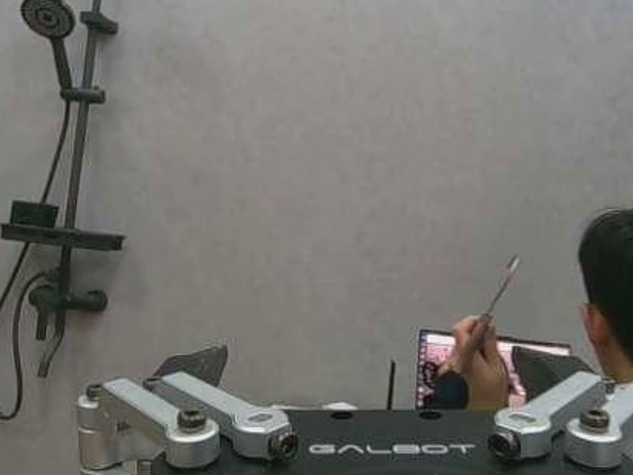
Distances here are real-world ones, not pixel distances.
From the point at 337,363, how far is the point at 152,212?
2.032ft

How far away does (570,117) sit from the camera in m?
1.51

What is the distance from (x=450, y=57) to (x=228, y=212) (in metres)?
0.70

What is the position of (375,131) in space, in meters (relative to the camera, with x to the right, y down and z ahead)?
(0.155, -0.273, 1.548)

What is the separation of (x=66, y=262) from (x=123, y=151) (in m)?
0.32

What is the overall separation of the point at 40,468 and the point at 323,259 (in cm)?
92.9

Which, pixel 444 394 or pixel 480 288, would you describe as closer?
pixel 444 394

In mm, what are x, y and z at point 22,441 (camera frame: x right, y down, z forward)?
(-773, 539, 1635)

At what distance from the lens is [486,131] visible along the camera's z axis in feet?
5.00

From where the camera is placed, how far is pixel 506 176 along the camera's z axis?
152.4cm

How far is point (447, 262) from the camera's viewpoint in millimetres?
1540

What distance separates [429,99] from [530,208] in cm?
38.2

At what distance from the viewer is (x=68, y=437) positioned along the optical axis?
1.56m

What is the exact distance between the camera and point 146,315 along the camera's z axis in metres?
1.60

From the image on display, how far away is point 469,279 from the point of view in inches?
60.47

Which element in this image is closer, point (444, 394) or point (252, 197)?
point (444, 394)

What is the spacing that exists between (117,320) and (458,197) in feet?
3.09

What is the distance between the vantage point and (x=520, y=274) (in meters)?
1.52

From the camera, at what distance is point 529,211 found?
152.1 centimetres

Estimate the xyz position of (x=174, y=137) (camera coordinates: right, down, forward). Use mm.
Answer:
(-369, -262, 1591)

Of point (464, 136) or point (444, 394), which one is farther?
point (464, 136)
